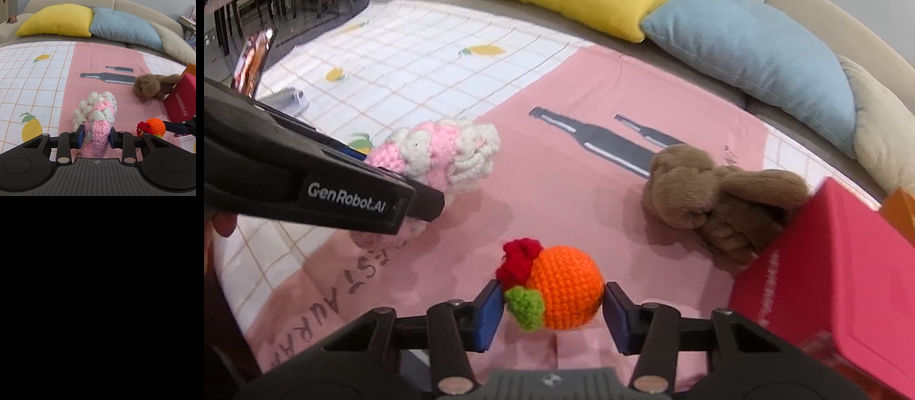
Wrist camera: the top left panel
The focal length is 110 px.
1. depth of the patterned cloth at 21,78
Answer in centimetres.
27.9 cm.
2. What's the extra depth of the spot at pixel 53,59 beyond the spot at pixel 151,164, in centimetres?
30.3 cm.
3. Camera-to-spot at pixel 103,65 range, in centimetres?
36.6 cm.
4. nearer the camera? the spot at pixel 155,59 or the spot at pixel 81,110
The spot at pixel 81,110.
